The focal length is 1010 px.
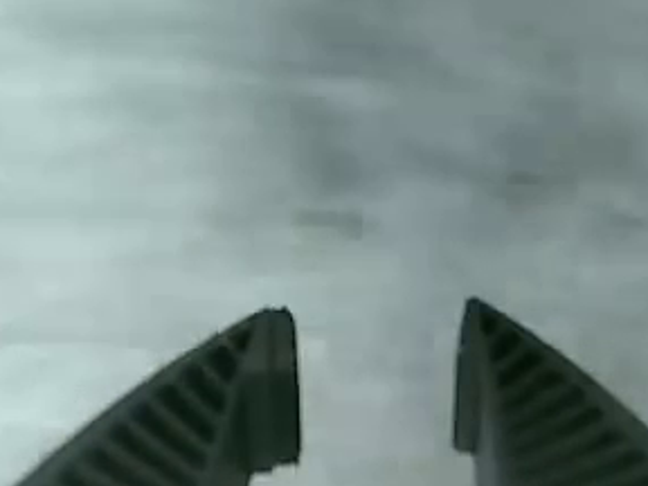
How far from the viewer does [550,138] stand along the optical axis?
14.4cm

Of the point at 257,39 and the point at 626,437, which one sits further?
the point at 257,39

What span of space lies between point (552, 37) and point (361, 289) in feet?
0.15

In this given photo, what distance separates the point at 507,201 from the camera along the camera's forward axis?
0.482ft

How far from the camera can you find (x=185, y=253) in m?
0.15

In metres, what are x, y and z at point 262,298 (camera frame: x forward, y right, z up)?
(0.152, -0.009, -0.008)

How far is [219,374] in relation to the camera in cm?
11.6

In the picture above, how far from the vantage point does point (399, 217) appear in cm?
14.8

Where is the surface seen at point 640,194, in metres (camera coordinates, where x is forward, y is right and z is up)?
(0.147, 0.046, 0.007)

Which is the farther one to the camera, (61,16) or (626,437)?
(61,16)

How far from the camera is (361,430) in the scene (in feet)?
0.52

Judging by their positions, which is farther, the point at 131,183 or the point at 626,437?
the point at 131,183

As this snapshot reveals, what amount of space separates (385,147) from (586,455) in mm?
60

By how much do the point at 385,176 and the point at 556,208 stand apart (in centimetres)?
2.6

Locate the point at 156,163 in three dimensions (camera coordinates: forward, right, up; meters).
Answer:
(0.146, -0.024, 0.011)

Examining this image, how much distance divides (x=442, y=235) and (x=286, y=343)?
4.0 cm

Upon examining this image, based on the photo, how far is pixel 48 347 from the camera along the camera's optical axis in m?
0.15

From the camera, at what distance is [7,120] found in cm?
14.4

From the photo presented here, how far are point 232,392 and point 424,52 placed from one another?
0.188 ft

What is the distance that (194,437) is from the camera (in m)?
0.11
